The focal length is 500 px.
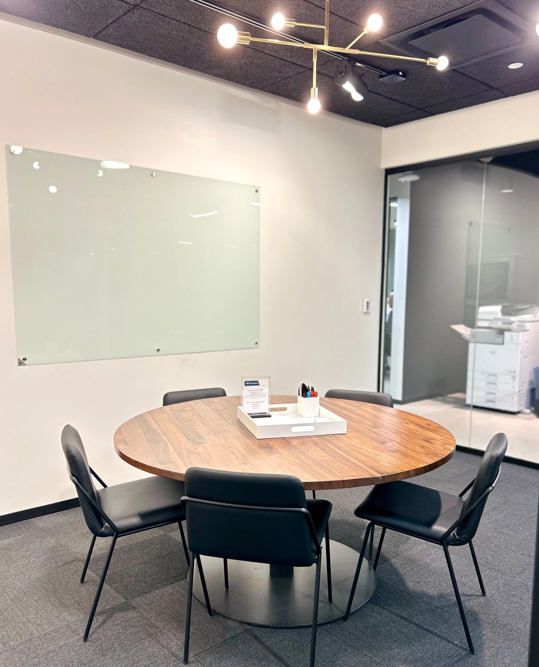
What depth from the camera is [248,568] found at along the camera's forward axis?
2609mm

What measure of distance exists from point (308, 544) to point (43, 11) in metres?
3.18

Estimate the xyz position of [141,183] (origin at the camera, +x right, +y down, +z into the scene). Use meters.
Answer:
(-0.90, -1.06, 3.57)

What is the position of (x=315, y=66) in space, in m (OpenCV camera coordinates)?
(0.22, -1.28, 2.43)

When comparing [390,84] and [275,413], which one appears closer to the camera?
[275,413]

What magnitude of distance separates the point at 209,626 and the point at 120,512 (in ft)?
2.07

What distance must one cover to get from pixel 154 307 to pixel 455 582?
2.59m

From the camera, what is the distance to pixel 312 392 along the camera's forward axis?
97.9 inches

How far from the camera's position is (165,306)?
3735 millimetres

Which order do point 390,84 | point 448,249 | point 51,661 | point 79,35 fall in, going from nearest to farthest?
1. point 51,661
2. point 79,35
3. point 390,84
4. point 448,249

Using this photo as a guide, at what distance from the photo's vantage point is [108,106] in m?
3.41

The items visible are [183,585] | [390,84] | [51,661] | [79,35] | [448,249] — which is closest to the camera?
[51,661]

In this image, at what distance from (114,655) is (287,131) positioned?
3.94m

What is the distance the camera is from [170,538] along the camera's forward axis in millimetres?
2999

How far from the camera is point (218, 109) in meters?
3.93

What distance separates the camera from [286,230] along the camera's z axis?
4439 millimetres

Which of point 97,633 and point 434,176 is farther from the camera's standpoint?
point 434,176

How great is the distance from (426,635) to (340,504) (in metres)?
1.34

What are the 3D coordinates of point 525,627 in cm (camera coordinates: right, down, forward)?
(112, 129, 219)

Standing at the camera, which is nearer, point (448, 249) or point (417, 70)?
point (417, 70)

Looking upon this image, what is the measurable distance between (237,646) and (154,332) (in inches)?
86.7

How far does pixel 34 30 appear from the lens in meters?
3.08

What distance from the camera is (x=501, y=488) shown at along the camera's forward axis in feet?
12.4
